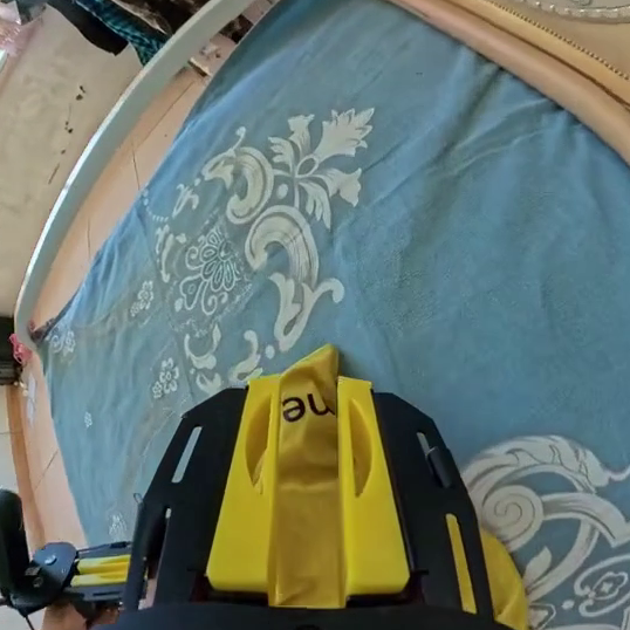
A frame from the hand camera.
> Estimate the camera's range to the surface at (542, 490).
149 millimetres.
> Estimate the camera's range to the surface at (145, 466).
337 millimetres.
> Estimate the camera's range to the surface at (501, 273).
189 millimetres.
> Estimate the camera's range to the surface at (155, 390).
346 millimetres.
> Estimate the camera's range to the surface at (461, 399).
187 millimetres.
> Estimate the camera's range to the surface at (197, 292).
332 millimetres.
